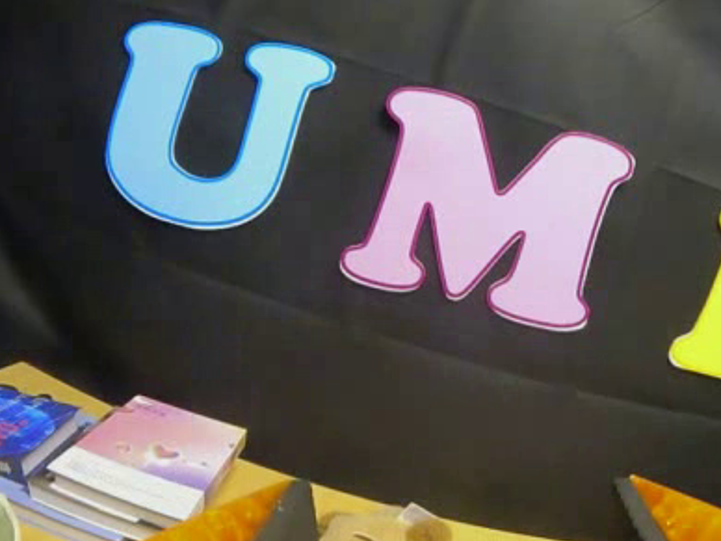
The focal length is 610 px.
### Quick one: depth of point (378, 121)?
Roughly 82.2 cm from the viewpoint.

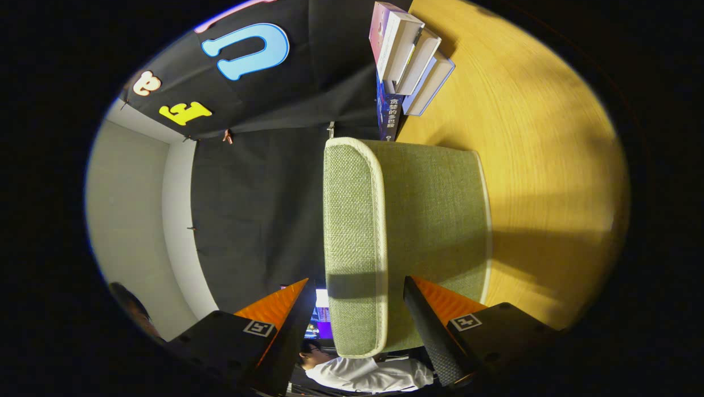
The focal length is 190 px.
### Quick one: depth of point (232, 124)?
Roughly 93.7 cm from the viewpoint.

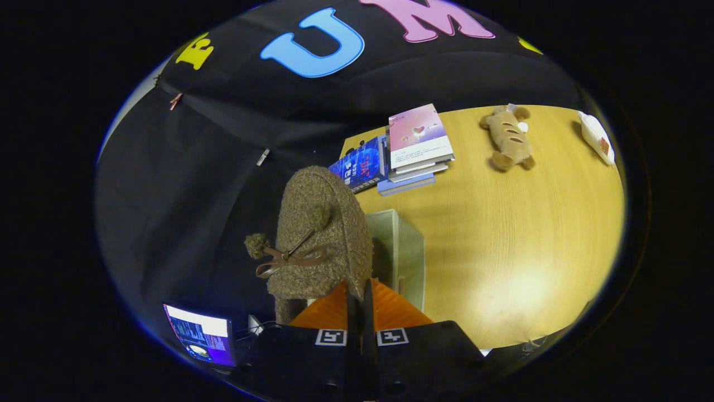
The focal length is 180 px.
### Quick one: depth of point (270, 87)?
Roughly 54.5 cm from the viewpoint.

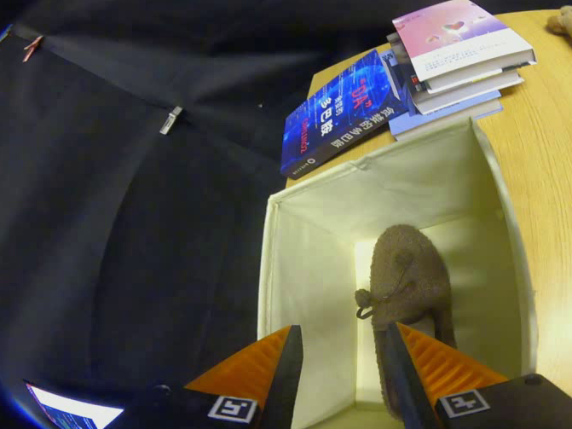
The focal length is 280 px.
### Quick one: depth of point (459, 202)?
Roughly 23.5 cm from the viewpoint.

